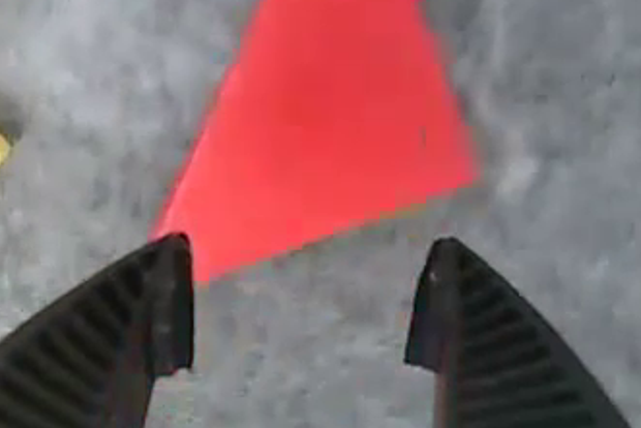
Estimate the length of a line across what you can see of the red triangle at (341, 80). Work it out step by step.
Actual size ≈ 4.8 cm
Endpoints: (244, 35), (471, 141)
Size in pixels = √((471 − 244)² + (141 − 35)²) = 251 px
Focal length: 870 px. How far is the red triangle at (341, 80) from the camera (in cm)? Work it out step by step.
Distance from the camera = focal length × actual size ÷ size in pixels = 870 × 4.8 ÷ 251 = 16.6 cm
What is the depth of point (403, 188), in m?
0.17
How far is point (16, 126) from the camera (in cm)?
16.5
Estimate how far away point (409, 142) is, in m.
0.17
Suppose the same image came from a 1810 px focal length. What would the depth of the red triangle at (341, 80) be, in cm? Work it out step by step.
Distance from the camera = focal length × actual size ÷ size in pixels = 1810 × 4.8 ÷ 251 = 34.6 cm
